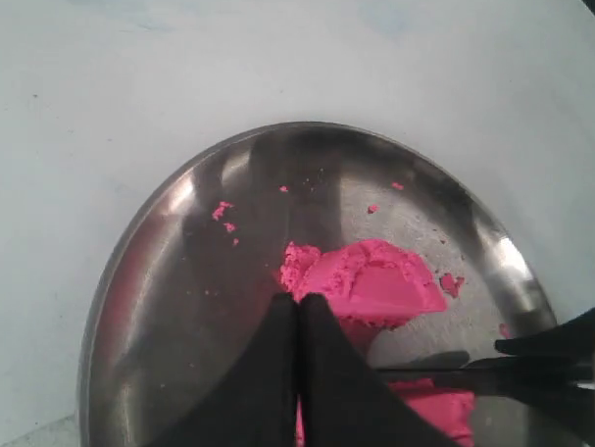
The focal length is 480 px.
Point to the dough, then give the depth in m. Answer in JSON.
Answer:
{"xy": [372, 280], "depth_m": 0.224}

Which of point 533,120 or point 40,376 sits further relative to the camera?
point 533,120

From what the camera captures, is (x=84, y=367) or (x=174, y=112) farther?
(x=174, y=112)

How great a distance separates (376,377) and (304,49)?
0.27 metres

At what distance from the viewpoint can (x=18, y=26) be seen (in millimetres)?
232

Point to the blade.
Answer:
[441, 373]

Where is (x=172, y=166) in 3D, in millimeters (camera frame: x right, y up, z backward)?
(-63, 29, -239)

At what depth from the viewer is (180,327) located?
0.694 feet

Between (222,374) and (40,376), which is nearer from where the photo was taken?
(40,376)

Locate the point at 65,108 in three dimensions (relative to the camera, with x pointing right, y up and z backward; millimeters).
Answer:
(-110, 55, -227)

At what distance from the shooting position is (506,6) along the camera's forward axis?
46.4 centimetres

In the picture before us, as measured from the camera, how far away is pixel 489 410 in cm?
26.6

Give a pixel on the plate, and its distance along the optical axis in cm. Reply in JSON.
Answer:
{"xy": [176, 329], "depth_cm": 21.1}

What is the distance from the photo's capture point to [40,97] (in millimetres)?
224

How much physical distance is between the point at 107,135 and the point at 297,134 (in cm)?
9.8

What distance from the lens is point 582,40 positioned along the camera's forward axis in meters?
0.51

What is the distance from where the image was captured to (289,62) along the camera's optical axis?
0.30 meters

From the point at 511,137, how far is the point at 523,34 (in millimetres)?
144

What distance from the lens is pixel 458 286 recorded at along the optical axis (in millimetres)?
292

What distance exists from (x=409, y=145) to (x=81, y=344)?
231mm
